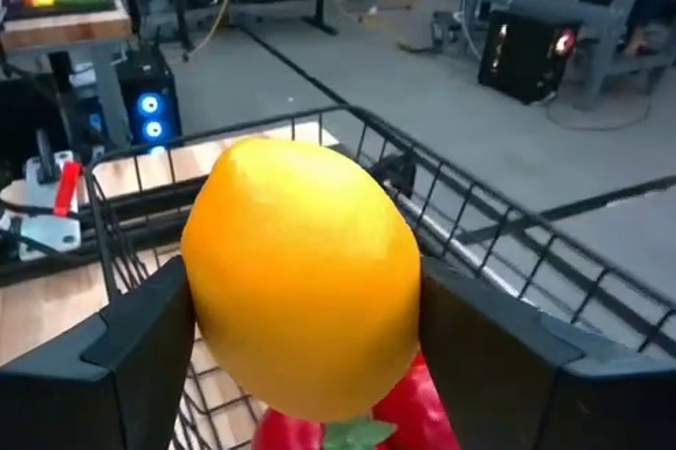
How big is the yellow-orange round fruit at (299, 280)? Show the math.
Real size ≈ 6.0 cm
Endpoints: (295, 415), (305, 142)
Size in pixels = √((305 - 295)² + (415 - 142)²) = 273 px
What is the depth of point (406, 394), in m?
0.225
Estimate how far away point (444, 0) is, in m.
4.642
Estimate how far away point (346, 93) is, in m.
2.926
